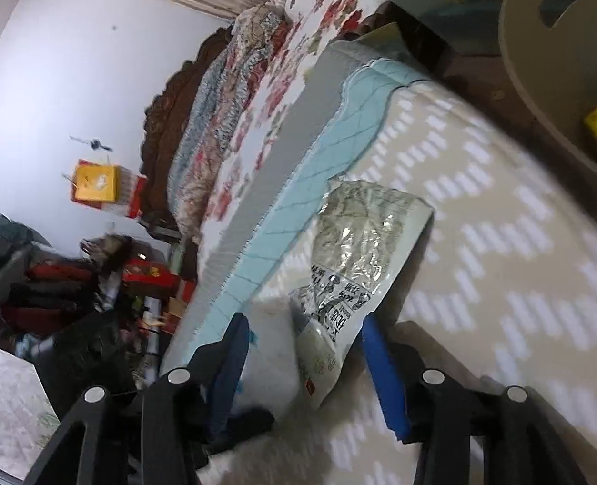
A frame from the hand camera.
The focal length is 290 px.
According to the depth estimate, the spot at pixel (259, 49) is 117.1 cm from the camera.
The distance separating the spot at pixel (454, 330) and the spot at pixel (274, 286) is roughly 16.9 cm.
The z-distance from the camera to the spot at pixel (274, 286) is 24.4 cm.
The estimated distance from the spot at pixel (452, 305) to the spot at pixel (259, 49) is 144.9 cm.
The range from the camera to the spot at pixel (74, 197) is 194.6 cm.
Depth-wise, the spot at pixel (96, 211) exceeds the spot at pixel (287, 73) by 126.2 cm.
